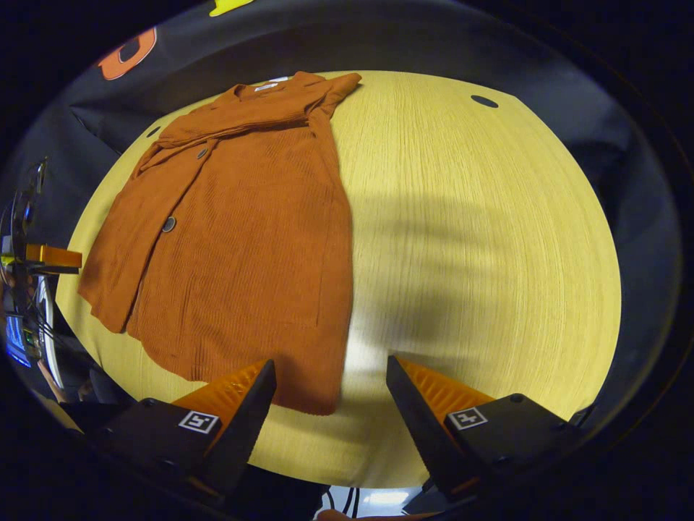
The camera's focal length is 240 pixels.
Between the point at [371, 227] and the point at [365, 331], the one that comes first in depth is the point at [365, 331].
A straight line from the point at [365, 331] to the point at [371, 227] would be 96 millimetres long.
The point at [355, 391] lies at roughly 144 millimetres from the camera.
